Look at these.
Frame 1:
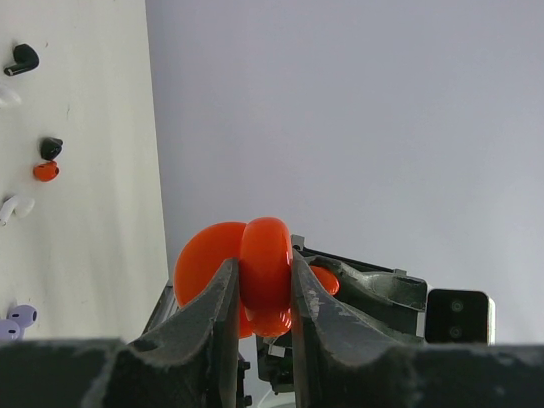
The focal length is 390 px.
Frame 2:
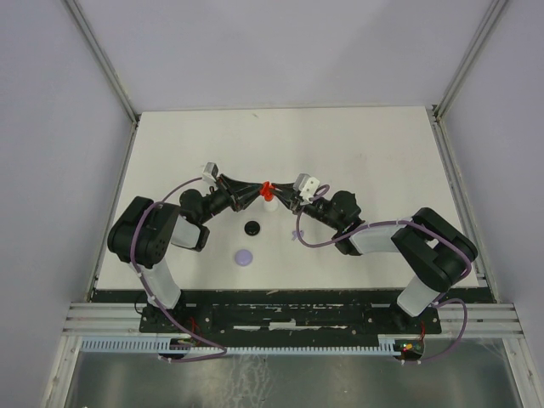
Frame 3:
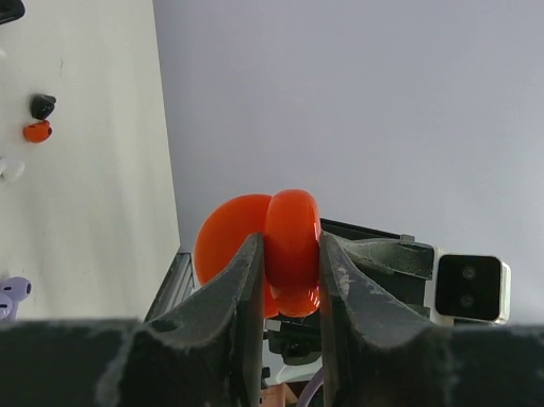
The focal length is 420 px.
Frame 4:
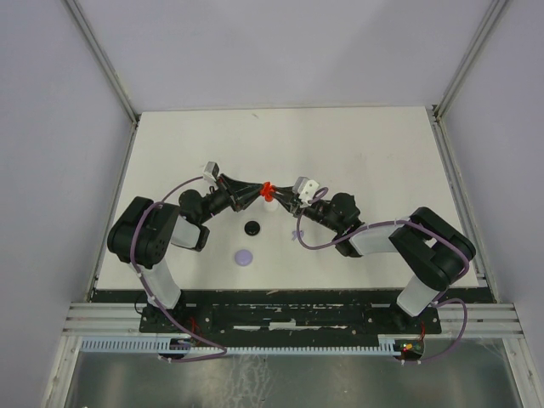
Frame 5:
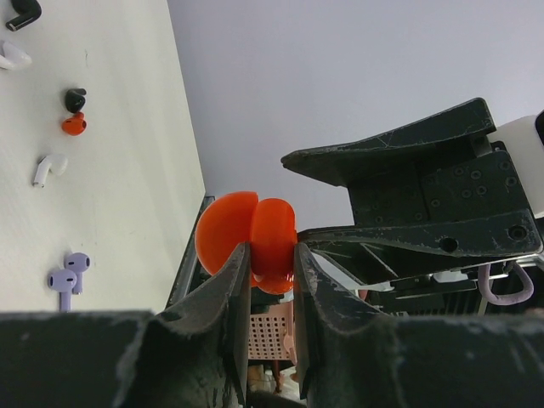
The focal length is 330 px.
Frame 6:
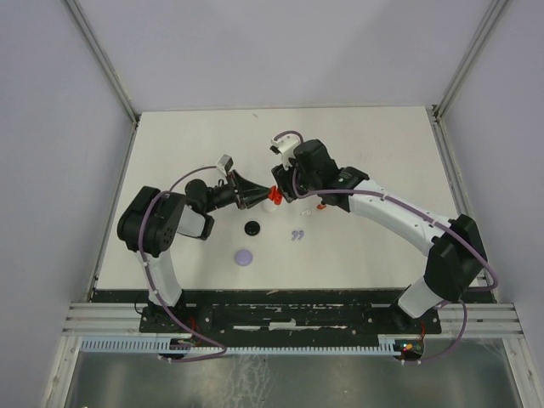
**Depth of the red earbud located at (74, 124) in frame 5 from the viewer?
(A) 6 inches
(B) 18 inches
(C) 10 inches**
C

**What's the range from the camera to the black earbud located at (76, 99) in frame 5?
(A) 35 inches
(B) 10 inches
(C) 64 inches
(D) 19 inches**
B

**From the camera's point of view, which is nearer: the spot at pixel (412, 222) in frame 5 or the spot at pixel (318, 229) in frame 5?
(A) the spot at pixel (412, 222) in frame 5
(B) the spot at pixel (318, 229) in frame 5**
B

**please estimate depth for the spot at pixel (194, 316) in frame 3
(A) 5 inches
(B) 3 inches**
B

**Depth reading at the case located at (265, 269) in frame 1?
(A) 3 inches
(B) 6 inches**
B

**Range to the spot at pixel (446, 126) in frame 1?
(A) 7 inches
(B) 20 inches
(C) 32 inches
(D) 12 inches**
C

